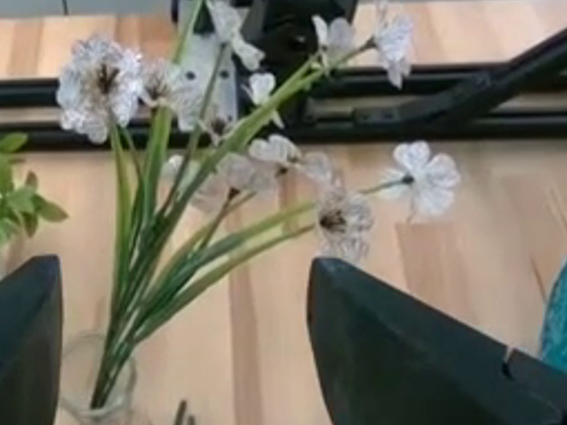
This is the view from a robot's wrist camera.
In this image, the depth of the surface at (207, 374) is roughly 54.1 cm.
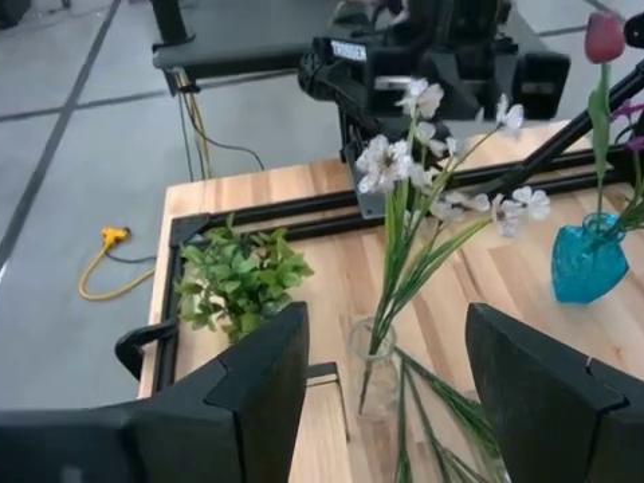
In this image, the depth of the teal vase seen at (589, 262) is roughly 49.8 cm.
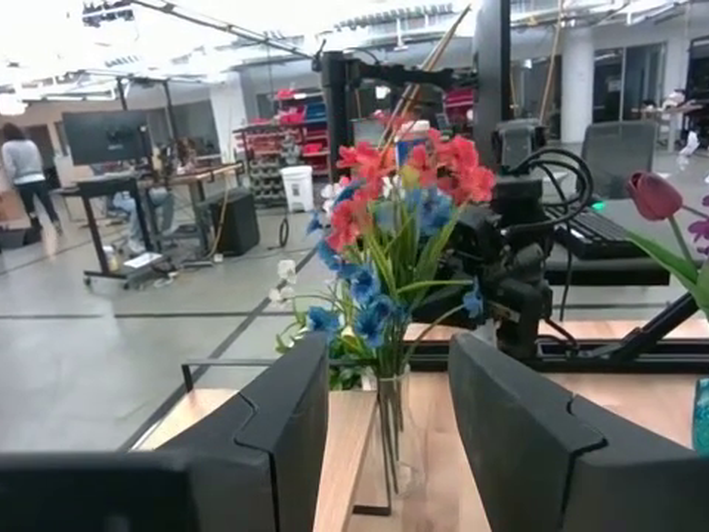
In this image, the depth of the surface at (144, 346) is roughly 291.8 cm.
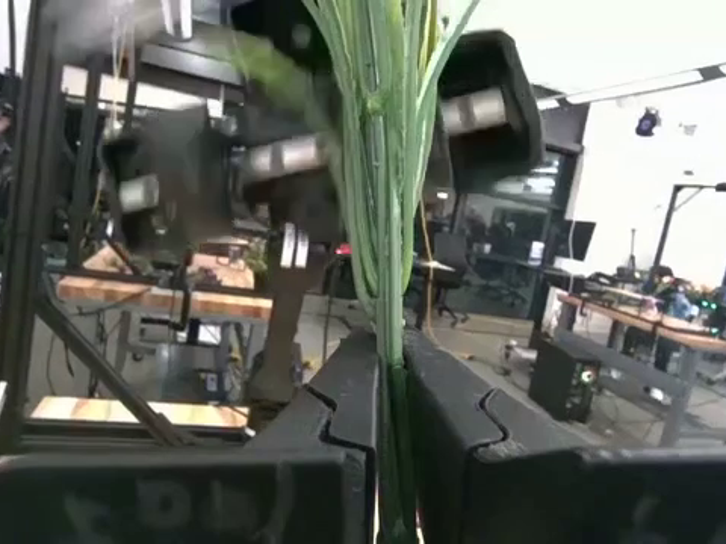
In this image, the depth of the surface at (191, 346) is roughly 290.6 cm.
